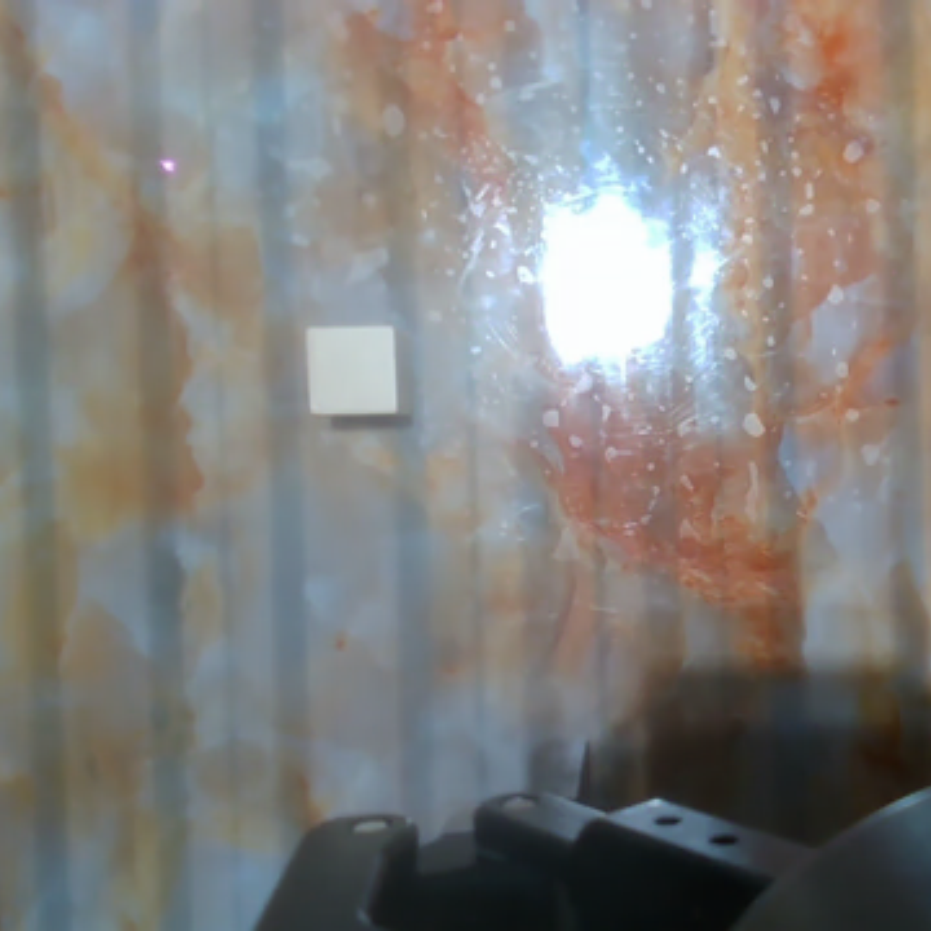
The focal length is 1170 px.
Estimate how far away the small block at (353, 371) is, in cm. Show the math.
Actual span ~ 3.0 cm
Opposite edges: (353, 327), (353, 415)
Apparent span = 415 - 327 = 88 px
Depth = focal length * actual span / apparent span = 1170 * 3.0 / 88 = 39.9 cm
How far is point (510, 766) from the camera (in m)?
0.431
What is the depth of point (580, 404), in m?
0.428
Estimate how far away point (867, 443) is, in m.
0.427
